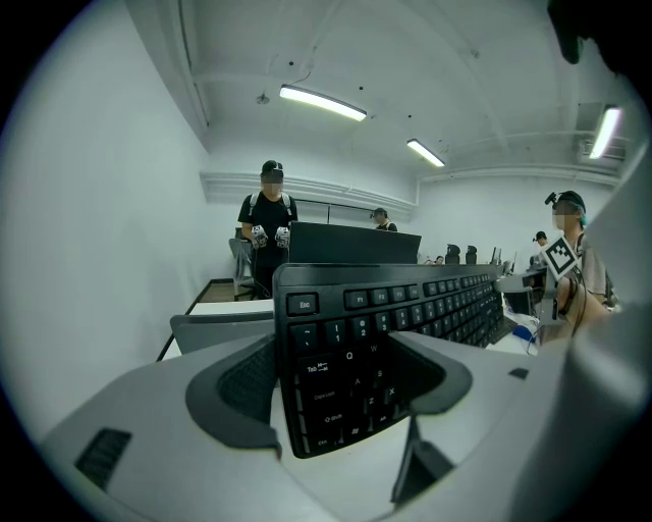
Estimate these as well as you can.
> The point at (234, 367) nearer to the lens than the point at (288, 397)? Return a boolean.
true
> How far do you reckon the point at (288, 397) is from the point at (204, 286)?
The distance is about 3.01 m.
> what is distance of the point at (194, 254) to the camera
The depth is 1.86 m.
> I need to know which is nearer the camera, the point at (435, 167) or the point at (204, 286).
The point at (204, 286) is nearer the lens.
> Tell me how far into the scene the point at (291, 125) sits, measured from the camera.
Its depth is about 2.32 m.
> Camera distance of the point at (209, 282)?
Approximately 2.45 m.
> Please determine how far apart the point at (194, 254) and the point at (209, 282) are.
The distance is about 0.82 m.
